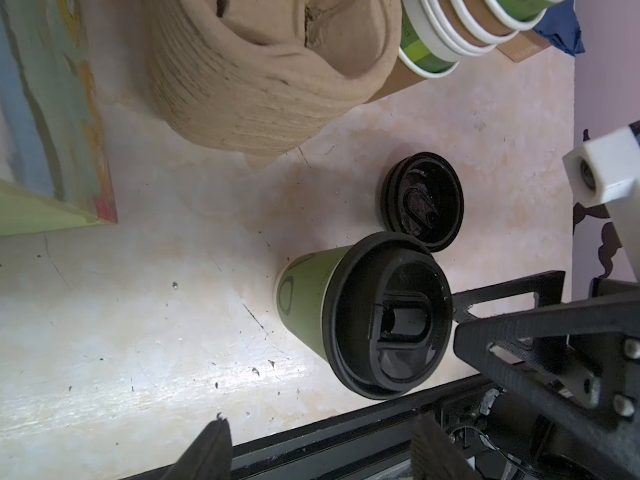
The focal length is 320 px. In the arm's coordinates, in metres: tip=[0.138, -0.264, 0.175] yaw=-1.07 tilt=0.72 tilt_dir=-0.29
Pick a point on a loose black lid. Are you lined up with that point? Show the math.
Loose black lid: pixel (424, 200)
Spot straight below the gripper: (197, 334)
Offset right in the image: about 0.217 m
Offset up in the image: about 0.108 m
Image right, in the arm's axes = (cos(yaw), sin(yaw)) = (cos(-1.07), sin(-1.07)) = (0.480, -0.877)
Image up, in the arm's axes = (-sin(yaw), cos(yaw)) = (0.877, 0.480)
Move = offset right * image right + offset up * image up = 0.217 * (0.480, -0.877) + 0.108 * (0.877, 0.480) = (0.199, -0.138) m
Target = tip + move = (0.138, -0.264) + (0.199, -0.138) = (0.337, -0.402) m
Length of the move = sqrt(0.199^2 + (-0.138)^2) = 0.242 m
Lined up (within 0.02 m)? 0.242 >= 0.02, so no
